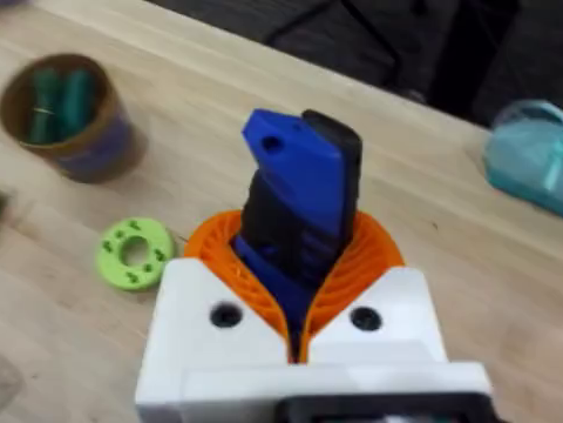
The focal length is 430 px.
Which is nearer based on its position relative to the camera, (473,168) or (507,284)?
(507,284)

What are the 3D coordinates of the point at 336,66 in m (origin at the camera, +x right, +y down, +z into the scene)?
(0.222, -0.593, 1.743)

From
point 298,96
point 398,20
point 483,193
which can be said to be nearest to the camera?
point 483,193

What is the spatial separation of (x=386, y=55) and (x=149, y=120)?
137.7 cm

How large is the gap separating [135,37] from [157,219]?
13.84 inches

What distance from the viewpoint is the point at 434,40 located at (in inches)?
69.81

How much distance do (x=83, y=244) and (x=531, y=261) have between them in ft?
1.826

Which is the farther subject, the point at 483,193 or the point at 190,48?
the point at 190,48

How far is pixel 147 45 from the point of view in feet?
2.320

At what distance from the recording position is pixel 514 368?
0.465 metres

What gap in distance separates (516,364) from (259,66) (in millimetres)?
535

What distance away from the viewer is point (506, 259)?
521 millimetres

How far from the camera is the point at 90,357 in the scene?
48.7 centimetres

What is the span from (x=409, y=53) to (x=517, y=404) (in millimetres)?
1576

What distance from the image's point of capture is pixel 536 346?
475 mm

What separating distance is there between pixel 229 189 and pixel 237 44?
274 mm

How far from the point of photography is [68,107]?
51.9cm

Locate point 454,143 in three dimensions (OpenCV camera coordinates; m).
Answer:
(0.242, -0.095, 0.598)

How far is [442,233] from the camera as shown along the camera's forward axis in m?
0.539

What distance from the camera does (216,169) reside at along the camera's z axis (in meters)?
0.594

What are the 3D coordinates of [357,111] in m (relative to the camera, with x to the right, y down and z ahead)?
(0.111, -0.148, 0.631)

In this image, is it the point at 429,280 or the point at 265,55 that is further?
the point at 265,55

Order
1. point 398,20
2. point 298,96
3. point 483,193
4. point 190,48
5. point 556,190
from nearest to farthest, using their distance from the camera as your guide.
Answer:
1. point 556,190
2. point 483,193
3. point 298,96
4. point 190,48
5. point 398,20
